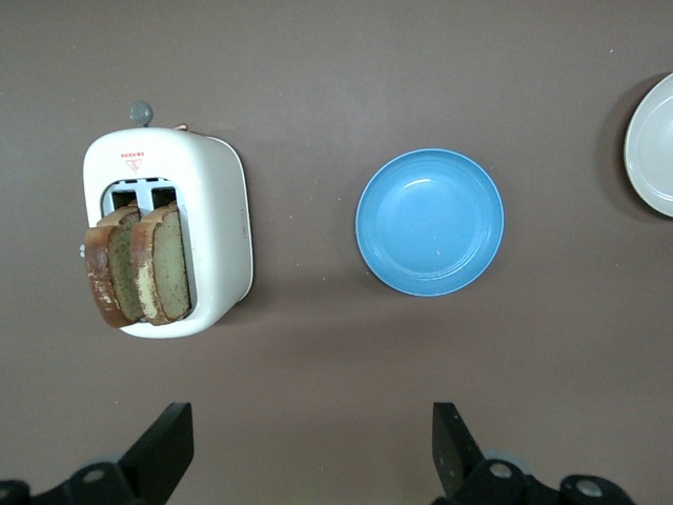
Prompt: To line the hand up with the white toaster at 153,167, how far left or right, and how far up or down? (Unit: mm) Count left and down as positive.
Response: (+177, -130)

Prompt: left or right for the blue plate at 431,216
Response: right

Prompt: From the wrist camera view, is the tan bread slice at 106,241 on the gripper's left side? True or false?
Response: true

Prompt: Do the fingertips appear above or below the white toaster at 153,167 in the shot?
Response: below

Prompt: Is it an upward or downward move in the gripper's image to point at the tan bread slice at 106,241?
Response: up

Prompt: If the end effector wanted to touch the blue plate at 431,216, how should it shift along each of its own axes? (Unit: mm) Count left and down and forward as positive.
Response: (-136, -83, +408)

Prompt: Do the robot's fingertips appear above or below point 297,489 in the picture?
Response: above

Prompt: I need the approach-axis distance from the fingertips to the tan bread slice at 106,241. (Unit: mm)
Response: 198

